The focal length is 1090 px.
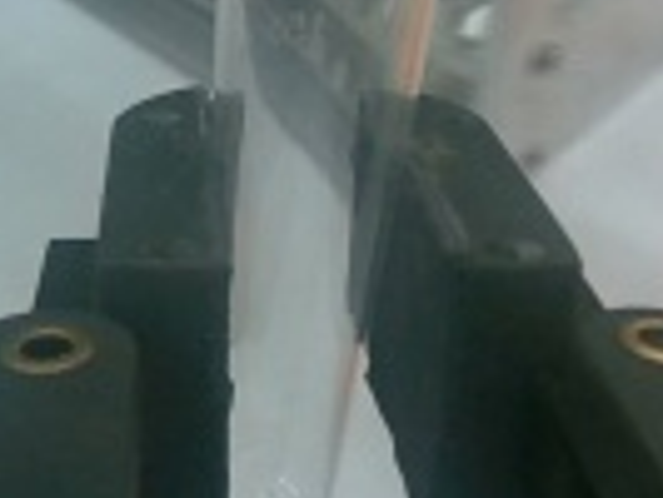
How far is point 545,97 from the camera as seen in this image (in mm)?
268

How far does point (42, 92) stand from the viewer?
31.8cm

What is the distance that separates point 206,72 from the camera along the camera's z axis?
12.63 inches

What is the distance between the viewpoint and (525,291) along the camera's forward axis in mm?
77

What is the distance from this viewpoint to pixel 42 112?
12.28 inches

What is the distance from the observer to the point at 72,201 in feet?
0.936

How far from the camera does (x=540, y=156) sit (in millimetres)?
283

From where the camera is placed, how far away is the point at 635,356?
7.5 centimetres
